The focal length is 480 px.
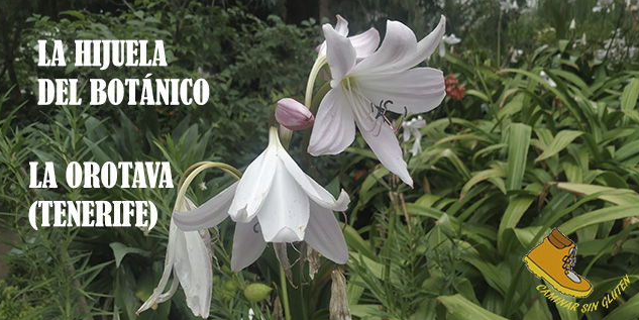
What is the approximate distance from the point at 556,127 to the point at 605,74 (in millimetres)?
1091

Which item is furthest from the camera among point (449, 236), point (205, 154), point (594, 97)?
point (594, 97)

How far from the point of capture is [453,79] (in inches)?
125

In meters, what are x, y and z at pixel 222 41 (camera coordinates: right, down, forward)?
(-0.98, -1.20, 4.92)

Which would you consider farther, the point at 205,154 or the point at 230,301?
the point at 205,154

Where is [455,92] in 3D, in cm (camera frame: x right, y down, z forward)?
(91, -45, 324)

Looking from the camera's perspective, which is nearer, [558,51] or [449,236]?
[449,236]

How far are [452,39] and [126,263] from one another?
2915mm

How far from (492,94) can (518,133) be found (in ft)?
3.97

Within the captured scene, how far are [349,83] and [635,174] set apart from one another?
2014 mm

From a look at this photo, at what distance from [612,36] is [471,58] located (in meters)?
1.12

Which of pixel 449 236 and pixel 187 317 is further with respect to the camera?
pixel 187 317

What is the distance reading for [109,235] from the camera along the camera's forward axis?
217 cm

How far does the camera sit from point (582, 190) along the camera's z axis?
199 cm

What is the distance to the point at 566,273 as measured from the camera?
1252 millimetres

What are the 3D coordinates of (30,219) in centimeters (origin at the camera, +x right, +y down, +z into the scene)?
(-59, 12, 98)

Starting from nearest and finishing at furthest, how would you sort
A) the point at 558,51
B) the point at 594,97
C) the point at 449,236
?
the point at 449,236 < the point at 594,97 < the point at 558,51

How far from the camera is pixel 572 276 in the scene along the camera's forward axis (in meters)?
1.28

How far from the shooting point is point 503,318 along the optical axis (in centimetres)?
152

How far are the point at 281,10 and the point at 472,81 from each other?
2.39m

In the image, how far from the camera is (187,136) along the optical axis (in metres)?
2.60

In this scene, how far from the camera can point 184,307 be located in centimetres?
180

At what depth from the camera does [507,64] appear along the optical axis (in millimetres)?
4639
